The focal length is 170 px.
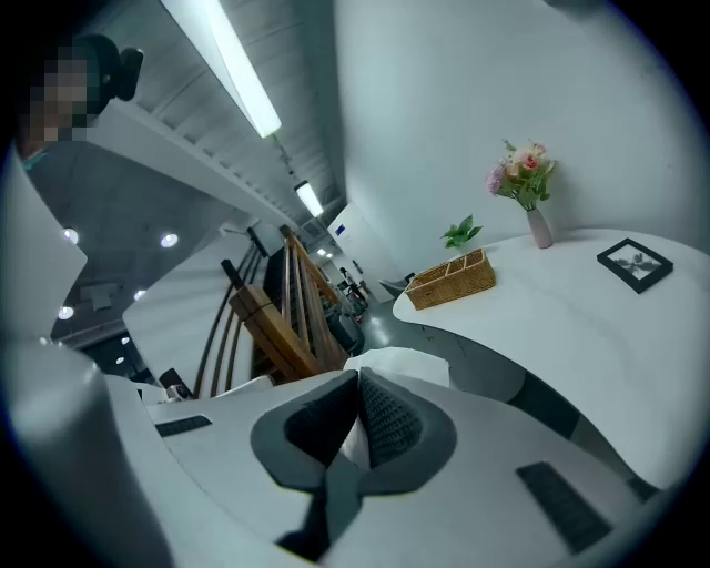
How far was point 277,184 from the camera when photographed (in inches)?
83.97

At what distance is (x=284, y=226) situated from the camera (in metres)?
2.912

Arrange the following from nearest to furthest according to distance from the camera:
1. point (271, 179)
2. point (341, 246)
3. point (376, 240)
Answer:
point (271, 179)
point (376, 240)
point (341, 246)

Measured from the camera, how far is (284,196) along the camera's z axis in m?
2.514

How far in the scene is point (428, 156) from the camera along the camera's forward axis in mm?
760

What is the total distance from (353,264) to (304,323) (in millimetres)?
2635

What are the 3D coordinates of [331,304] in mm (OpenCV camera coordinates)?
(-521, 312, 3090)

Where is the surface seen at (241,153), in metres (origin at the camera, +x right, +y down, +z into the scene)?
(-1.242, -1.416, 1.273)

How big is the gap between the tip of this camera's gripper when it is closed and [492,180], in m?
0.605

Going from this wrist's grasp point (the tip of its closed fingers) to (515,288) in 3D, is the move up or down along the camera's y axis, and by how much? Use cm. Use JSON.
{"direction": "up", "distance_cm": 5.0}

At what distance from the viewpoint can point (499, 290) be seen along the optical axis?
0.413 metres

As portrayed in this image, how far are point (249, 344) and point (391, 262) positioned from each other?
2.920m

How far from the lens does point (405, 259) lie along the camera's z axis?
7.732 ft

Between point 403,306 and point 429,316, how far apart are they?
229 mm

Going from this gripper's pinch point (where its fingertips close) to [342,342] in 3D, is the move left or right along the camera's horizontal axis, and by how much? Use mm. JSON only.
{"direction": "left", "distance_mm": 235}

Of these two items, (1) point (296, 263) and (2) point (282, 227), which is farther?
(2) point (282, 227)

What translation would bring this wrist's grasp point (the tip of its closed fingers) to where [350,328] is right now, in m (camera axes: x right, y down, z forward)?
(-0.130, 0.563, 2.366)

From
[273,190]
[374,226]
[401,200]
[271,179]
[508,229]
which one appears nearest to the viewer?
[508,229]

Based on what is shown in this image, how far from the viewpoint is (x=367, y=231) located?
3.094m

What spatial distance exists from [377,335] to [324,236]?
311.3 cm

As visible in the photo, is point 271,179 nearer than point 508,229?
No

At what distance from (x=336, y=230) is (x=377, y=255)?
43.34 inches

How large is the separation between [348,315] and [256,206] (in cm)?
214.5

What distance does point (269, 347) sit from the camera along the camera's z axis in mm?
888

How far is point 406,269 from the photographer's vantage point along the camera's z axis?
263.5cm

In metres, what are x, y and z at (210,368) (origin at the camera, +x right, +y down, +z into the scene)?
(-1.887, 1.028, 1.592)

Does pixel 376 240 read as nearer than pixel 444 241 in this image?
No
